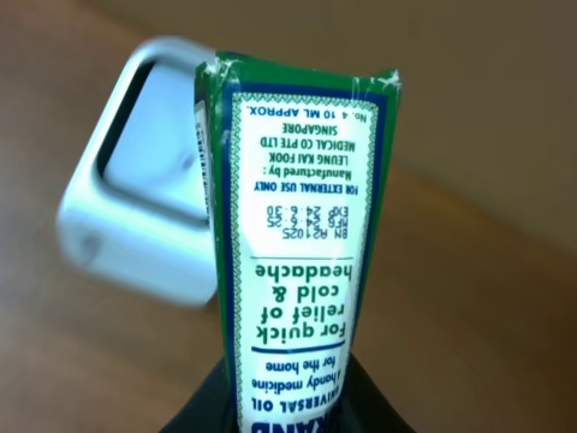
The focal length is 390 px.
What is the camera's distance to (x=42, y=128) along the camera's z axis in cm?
26.9

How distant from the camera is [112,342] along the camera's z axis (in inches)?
8.92

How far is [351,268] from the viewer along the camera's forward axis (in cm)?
6.2

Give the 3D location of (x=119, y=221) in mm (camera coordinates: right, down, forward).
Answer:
(-86, 3, 198)

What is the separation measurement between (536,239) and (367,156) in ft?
1.260

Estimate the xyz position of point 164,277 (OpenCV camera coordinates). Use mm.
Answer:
(-70, 34, 220)

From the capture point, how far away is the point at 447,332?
299 mm

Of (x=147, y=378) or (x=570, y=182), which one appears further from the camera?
(x=570, y=182)

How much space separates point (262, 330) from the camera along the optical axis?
0.061 m

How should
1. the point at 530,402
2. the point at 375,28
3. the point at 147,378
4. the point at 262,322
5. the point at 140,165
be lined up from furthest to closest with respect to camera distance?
the point at 530,402 > the point at 375,28 > the point at 147,378 > the point at 140,165 > the point at 262,322

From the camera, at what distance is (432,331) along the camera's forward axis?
0.968 ft

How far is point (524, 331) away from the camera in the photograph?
1.054 ft

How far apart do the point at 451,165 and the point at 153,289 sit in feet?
0.859

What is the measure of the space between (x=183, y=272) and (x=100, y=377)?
0.078m

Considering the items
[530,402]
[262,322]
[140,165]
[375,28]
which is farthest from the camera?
[530,402]

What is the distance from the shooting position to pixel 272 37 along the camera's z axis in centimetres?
29.6

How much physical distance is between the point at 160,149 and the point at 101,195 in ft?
0.124

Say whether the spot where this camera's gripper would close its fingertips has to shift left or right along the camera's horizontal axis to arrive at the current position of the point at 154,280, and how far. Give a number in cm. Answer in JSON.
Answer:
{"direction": "left", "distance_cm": 7.9}

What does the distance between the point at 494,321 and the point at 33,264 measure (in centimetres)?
33.7

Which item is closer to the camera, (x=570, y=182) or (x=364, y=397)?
(x=364, y=397)

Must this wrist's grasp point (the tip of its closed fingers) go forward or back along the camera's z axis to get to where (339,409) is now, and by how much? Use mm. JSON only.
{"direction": "back", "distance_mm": 28}

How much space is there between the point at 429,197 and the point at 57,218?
0.969 feet

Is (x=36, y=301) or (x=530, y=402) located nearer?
(x=36, y=301)

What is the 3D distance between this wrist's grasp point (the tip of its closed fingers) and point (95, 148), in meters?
0.161

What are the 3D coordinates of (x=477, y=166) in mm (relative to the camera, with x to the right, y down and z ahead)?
(161, -42, 330)

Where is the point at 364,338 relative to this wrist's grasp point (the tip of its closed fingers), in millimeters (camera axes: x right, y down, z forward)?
(54, 52, 181)

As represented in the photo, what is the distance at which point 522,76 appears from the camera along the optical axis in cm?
25.4
